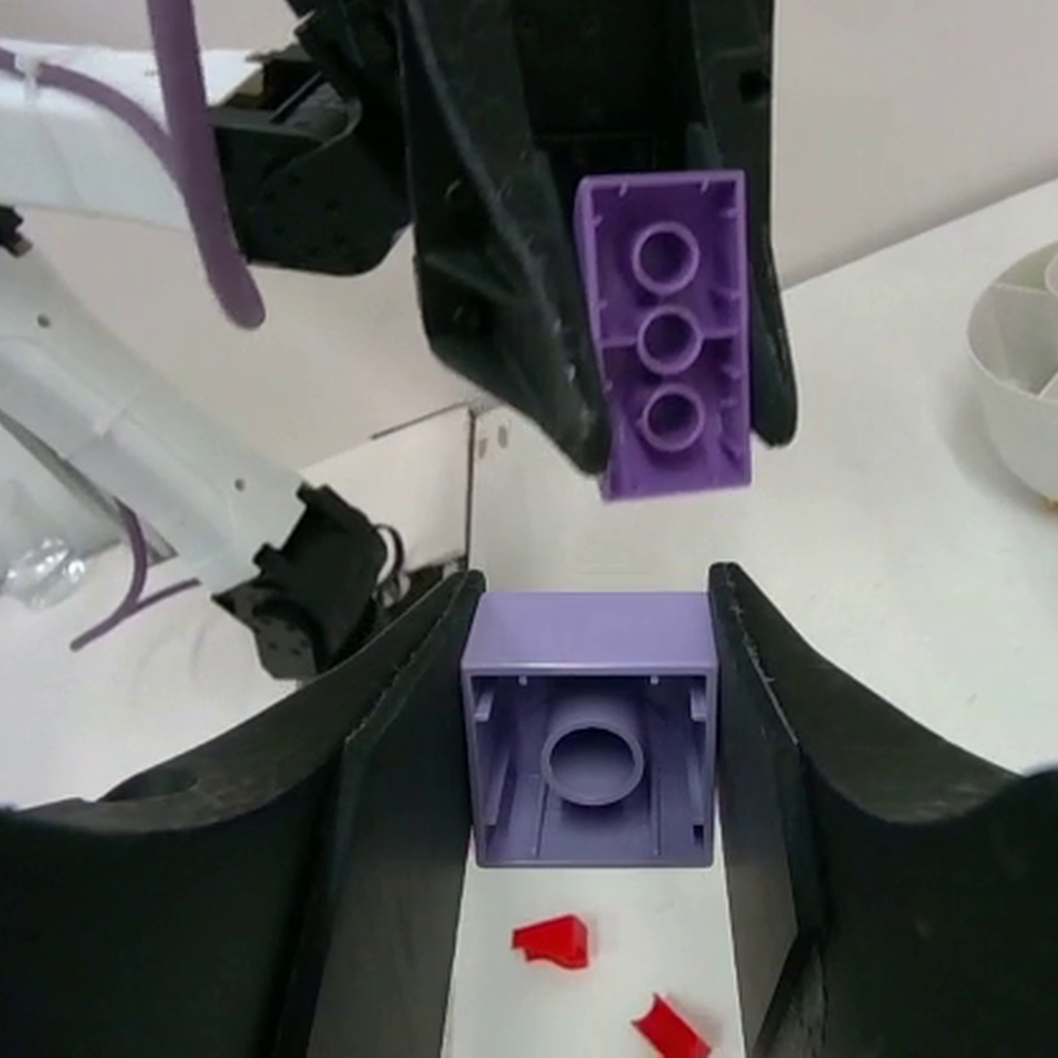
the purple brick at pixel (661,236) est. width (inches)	1.1
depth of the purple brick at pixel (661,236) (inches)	7.6
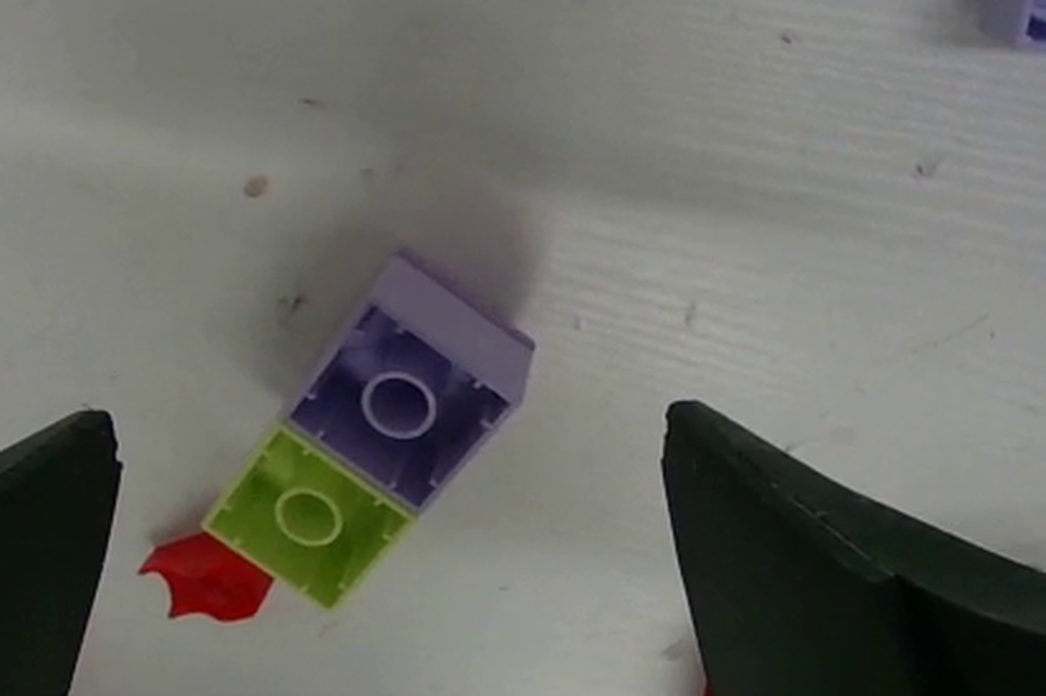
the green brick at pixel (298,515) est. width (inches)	1.2
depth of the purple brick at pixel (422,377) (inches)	6.8
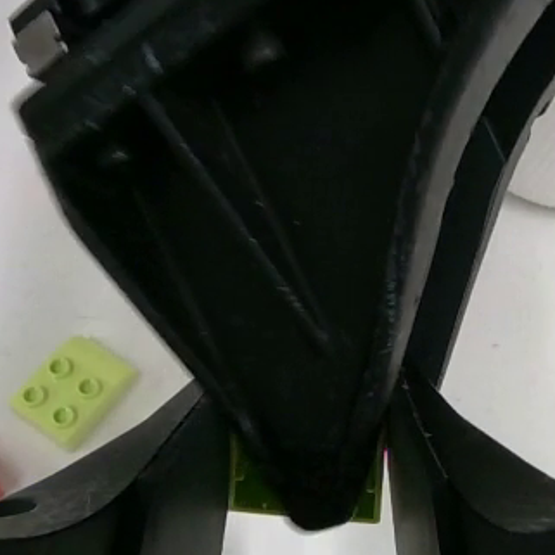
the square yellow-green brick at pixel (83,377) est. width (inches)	1.8
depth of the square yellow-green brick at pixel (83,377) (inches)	11.9
